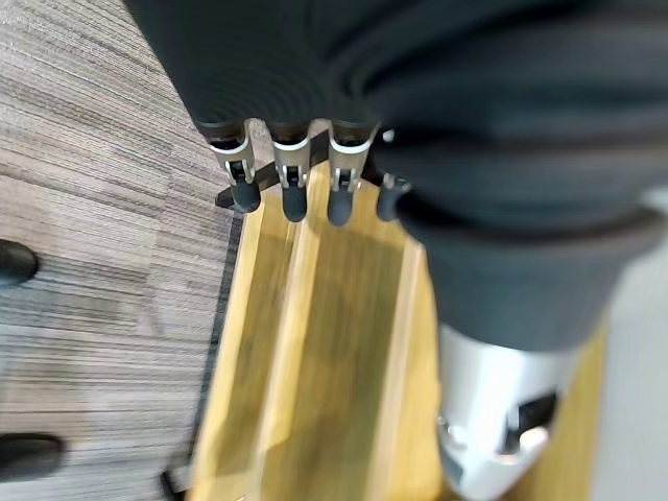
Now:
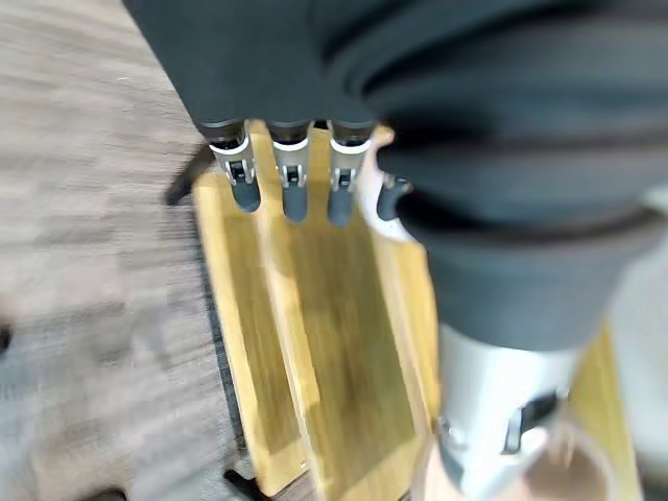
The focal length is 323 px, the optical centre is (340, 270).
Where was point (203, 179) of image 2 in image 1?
hidden
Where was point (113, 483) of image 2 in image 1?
[64, 438]
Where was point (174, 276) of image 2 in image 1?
[198, 266]
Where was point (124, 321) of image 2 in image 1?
[139, 292]
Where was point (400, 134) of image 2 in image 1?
on the gripper
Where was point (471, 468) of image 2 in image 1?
on the gripper
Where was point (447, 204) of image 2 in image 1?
on the gripper
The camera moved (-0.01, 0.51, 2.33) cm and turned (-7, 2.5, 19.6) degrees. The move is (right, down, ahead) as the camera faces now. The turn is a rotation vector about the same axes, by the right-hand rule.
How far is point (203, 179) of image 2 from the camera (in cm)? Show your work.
Match in image 1: hidden, so can't triangulate
Depth ~ 50.3 cm
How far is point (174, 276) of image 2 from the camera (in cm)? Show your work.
Match in image 1: (198, 266)
Lens distortion: small
Corrected for the turn = (198, 266) rotated by (7, -2.5, -19.6) degrees = (181, 278)
Parallax in x = 181 - 174 = 7 px, too small to triangulate
Depth ~ 56.0 cm
